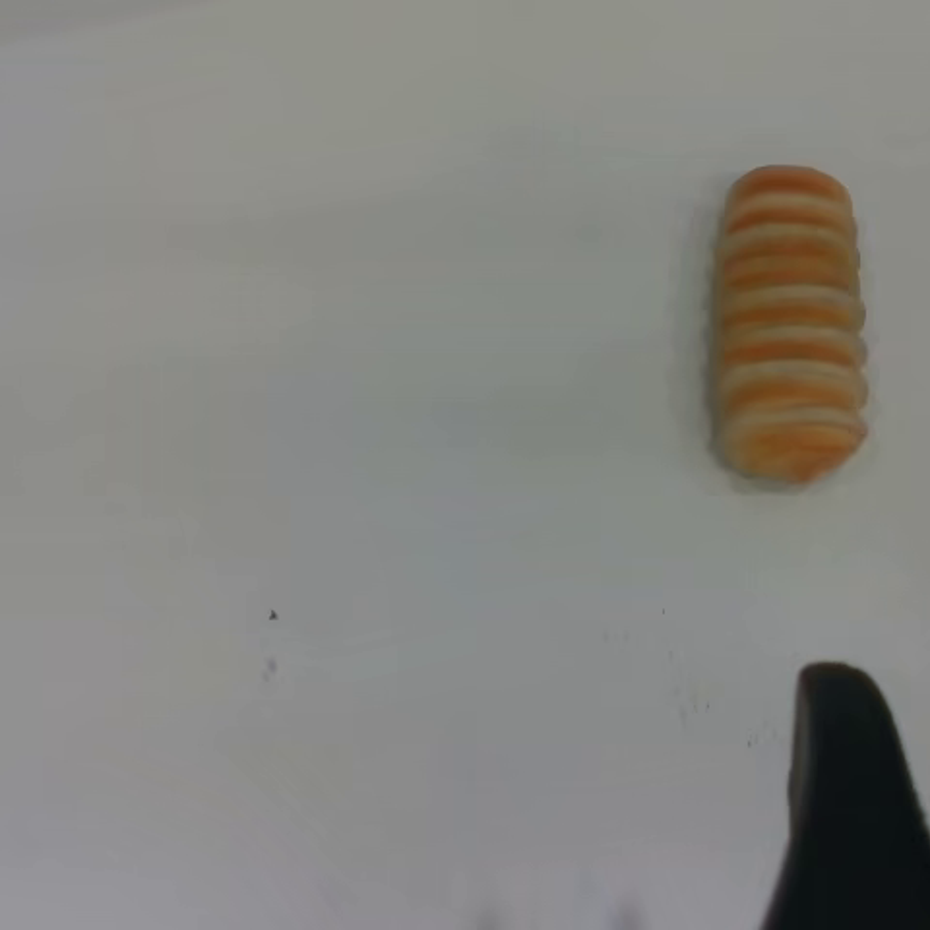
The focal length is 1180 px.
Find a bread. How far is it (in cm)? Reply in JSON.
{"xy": [787, 353], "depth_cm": 48.5}
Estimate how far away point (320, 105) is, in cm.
56.6
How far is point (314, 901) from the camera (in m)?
0.432
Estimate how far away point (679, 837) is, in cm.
44.6
